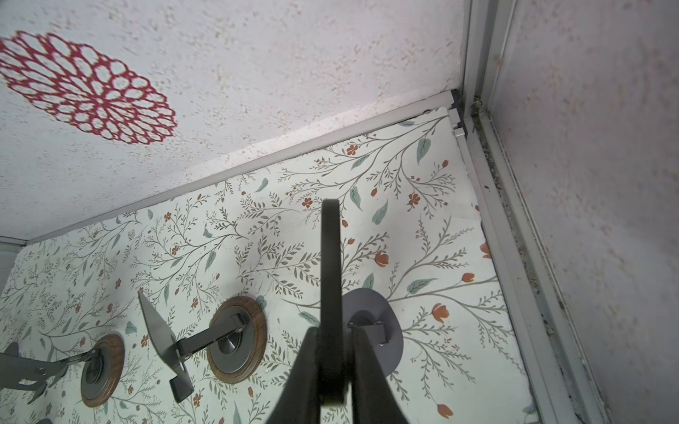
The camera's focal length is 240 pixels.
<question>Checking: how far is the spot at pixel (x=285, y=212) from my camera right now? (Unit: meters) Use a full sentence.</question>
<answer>The spot at pixel (x=285, y=212) is at a depth of 0.342 meters.</answer>
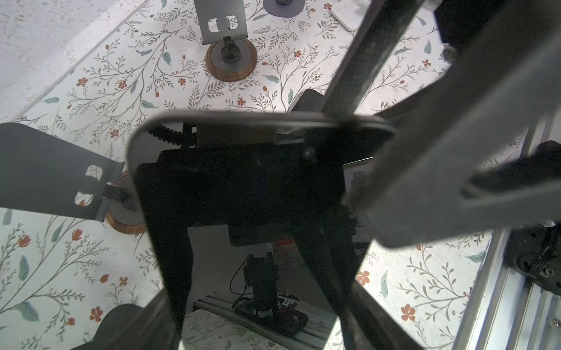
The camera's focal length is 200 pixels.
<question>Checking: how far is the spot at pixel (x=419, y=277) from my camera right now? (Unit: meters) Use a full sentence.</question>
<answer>The spot at pixel (x=419, y=277) is at a depth of 0.256 meters.</answer>
